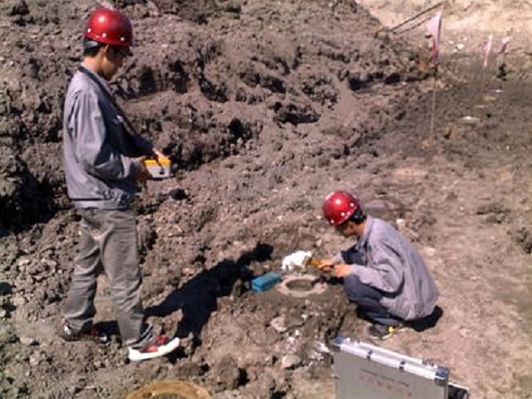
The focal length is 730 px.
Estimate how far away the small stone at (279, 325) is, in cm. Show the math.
Endpoints: (278, 316), (281, 332)
True size ≈ 13.3 cm
Size in pixels = √((281 - 278)² + (332 - 316)²) = 16 px
Distance from the camera = focal length × true size / size in pixels = 730 × 13.3 / 16 = 606.8 cm
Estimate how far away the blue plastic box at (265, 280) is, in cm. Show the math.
Endpoints: (251, 288), (281, 275)
True size ≈ 27.6 cm
Size in pixels = √((281 - 251)² + (288 - 275)²) = 33 px
Distance from the camera = focal length × true size / size in pixels = 730 × 27.6 / 33 = 610.5 cm
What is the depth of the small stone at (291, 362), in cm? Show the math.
Endpoints: (281, 361), (301, 361)
True size ≈ 14.2 cm
Size in pixels = 301 - 281 = 20 px
Distance from the camera = focal length × true size / size in pixels = 730 × 14.2 / 20 = 518.3 cm
